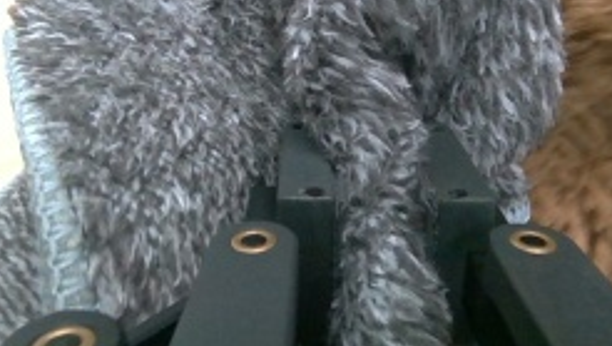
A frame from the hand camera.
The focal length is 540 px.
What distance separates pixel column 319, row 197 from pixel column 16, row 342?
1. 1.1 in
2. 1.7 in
2
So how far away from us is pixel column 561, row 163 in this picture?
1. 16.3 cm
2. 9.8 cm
1
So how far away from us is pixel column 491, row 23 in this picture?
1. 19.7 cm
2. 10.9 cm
2
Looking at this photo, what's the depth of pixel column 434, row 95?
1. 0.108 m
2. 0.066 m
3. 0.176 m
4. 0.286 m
1
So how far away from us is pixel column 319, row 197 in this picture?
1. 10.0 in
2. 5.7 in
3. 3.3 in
3
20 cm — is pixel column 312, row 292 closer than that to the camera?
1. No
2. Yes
2
